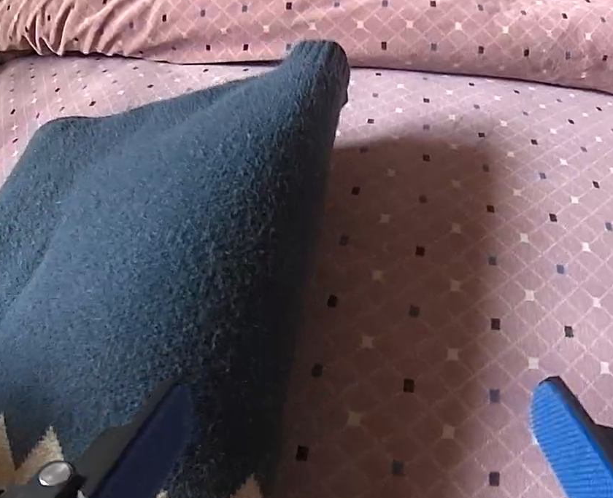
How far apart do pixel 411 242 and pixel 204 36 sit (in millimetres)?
361

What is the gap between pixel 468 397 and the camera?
0.23 m

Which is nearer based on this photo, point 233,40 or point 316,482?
point 316,482

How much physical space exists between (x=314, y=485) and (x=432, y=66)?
43.0cm

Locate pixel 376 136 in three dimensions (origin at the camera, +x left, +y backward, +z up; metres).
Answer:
(-0.061, -0.389, 0.100)

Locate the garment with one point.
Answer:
(139, 249)

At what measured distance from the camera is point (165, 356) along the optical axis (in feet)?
0.56

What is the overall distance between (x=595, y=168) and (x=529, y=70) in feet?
0.51

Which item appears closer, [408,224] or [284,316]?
[284,316]

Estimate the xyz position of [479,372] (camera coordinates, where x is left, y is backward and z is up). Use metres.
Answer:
(-0.099, -0.242, -0.073)

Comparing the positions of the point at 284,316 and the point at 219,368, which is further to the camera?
the point at 284,316

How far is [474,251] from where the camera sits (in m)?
0.30

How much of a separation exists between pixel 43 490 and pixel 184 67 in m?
0.54

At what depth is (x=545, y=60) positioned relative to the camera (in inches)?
16.57

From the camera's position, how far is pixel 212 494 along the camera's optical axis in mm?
148

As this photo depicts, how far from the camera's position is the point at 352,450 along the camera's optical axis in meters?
0.22

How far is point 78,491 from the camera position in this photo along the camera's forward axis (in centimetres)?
7.2

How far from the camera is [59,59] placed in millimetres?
598
